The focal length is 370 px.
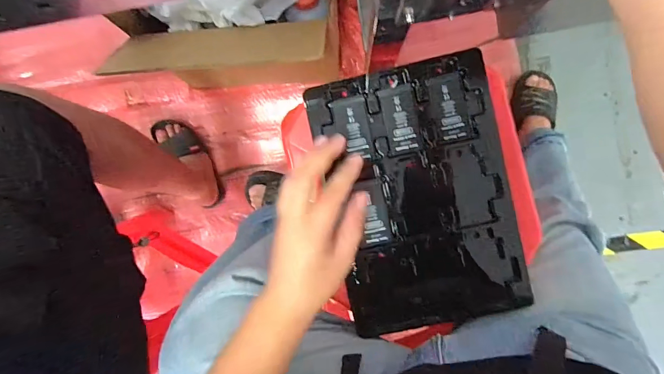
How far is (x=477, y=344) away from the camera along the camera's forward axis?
0.376 metres

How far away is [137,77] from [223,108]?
0.206 meters

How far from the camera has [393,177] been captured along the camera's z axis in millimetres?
474

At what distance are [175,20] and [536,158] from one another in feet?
2.114

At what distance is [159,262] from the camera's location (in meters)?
1.032

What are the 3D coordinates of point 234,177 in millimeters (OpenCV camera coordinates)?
(-252, -26, 954)

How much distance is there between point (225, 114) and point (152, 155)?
279 mm

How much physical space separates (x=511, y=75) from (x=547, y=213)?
18.4cm

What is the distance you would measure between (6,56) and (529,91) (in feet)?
4.289

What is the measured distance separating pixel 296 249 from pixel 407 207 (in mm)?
220

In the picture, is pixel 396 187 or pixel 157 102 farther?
pixel 157 102

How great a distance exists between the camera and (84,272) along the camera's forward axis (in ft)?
1.447

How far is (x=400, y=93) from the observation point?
466 millimetres

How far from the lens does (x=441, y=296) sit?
0.476m

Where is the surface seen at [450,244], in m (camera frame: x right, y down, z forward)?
(0.153, 0.075, 0.474)

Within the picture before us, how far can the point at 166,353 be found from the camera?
459 millimetres

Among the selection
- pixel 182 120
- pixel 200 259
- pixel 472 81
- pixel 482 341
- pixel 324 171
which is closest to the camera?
pixel 324 171

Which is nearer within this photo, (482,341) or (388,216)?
(482,341)

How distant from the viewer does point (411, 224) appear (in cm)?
47.7

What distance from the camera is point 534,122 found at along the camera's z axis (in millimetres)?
470

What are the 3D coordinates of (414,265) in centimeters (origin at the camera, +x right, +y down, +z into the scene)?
(10.7, 10.2, 47.7)

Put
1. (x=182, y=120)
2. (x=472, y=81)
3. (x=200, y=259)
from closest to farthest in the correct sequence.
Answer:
(x=472, y=81)
(x=200, y=259)
(x=182, y=120)

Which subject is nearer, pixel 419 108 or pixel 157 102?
pixel 419 108
